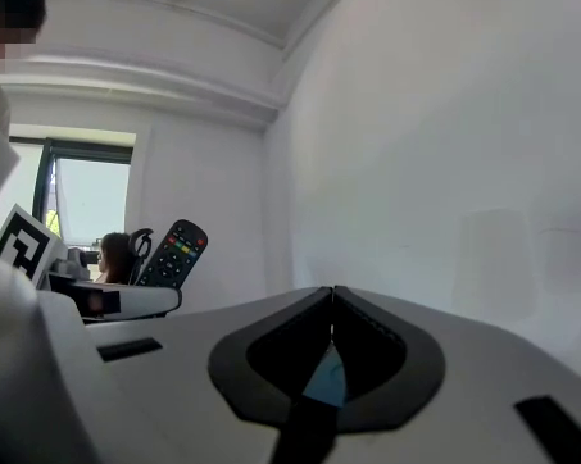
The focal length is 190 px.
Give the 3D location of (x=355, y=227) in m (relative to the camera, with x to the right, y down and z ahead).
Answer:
(0.260, -0.013, 0.749)

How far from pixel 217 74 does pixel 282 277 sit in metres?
1.422

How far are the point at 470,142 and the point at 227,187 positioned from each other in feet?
5.101

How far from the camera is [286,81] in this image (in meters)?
1.246

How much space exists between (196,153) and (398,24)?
60.49 inches

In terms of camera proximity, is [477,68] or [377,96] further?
[377,96]

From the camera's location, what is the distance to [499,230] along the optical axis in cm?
18.3

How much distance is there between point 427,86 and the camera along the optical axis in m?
0.397

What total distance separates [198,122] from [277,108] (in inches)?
26.53

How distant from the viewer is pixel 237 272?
1577 millimetres

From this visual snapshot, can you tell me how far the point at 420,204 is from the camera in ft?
1.634

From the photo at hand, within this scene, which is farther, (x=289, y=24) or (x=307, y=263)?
(x=289, y=24)

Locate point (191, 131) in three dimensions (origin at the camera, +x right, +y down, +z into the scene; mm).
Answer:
(-823, -756, 1393)

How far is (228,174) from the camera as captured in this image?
1.537 m

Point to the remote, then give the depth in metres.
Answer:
[171,251], 0.213 metres

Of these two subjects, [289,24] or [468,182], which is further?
[289,24]

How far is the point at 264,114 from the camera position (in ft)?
4.573

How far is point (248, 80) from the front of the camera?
1.474 metres
